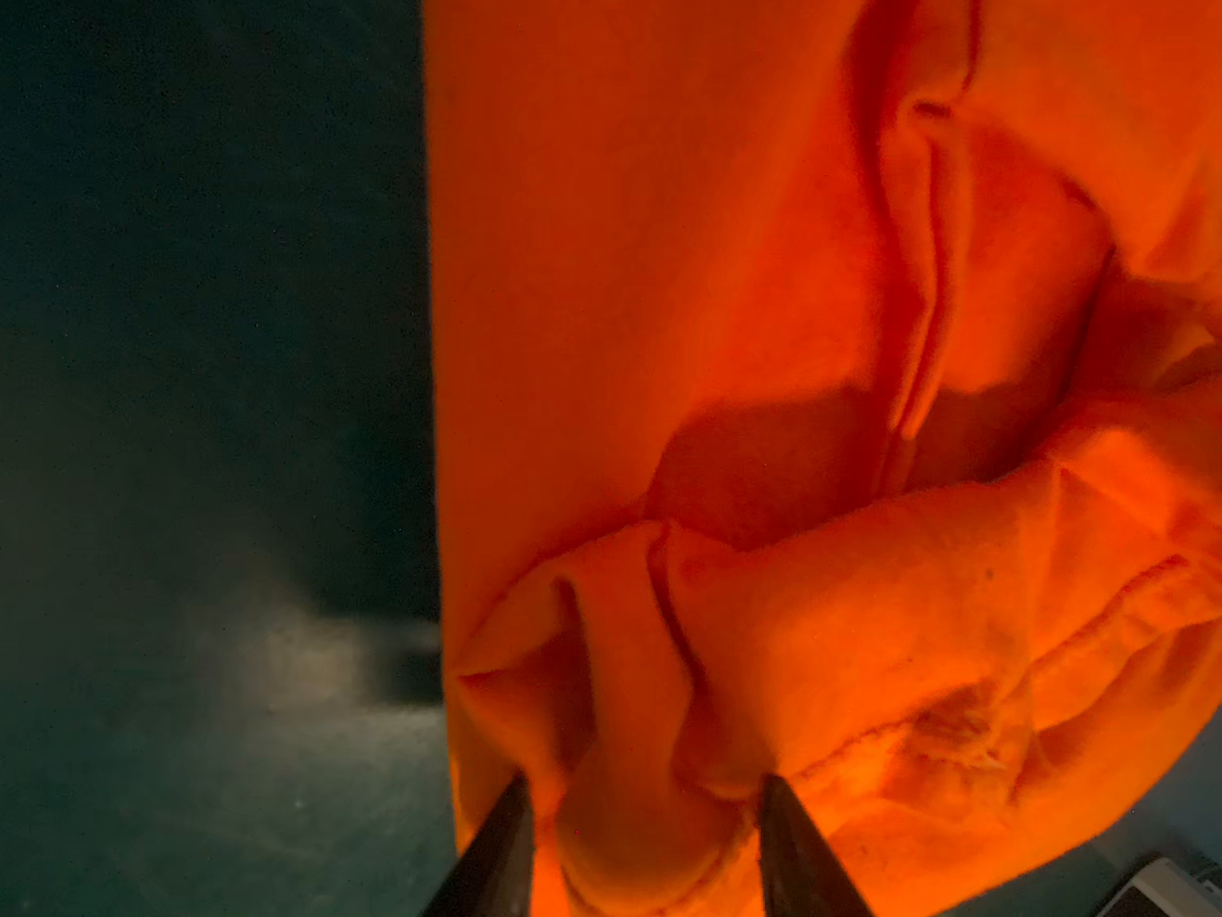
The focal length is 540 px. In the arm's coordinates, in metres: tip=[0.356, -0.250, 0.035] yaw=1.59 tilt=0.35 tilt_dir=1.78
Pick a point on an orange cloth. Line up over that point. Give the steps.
Orange cloth: at (929, 407)
Where the gripper would land: (643, 779)
Gap right in the picture ≈ 0.060 m
Gap up in the picture ≈ 0.054 m
Picture right, in the arm's axes = (cos(yaw), sin(yaw)) = (cos(1.59), sin(1.59)) = (-0.019, 1.000)
Picture up, in the arm's axes = (-sin(yaw), cos(yaw)) = (-1.000, -0.019)
Move = gap right × picture right + gap up × picture up = 0.060 × (-0.019, 1.000) + 0.054 × (-1.000, -0.019) = (-0.055, 0.059) m
Goal = tip + move = (0.356, -0.250) + (-0.055, 0.059) = (0.301, -0.191) m
Distance to move = √((-0.055)² + 0.059²) = 0.081 m
Lined up already (within 0.02 m)? 0.081 ≥ 0.02, so no
